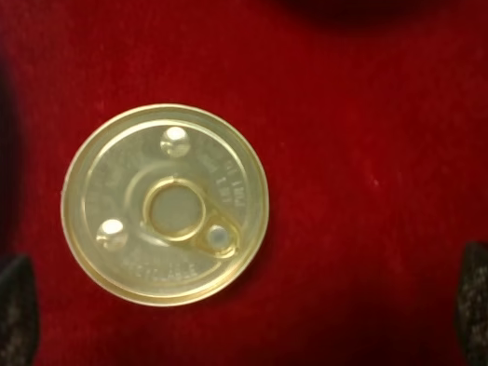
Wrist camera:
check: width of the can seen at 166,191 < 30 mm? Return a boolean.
false
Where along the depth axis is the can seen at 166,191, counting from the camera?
That's 18.2 cm.
